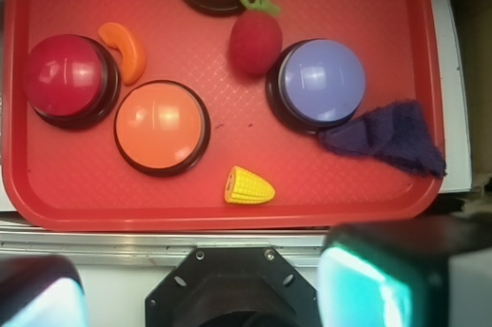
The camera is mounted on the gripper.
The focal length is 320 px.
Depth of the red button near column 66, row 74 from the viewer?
0.259 m from the camera.
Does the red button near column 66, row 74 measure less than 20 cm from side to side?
Yes
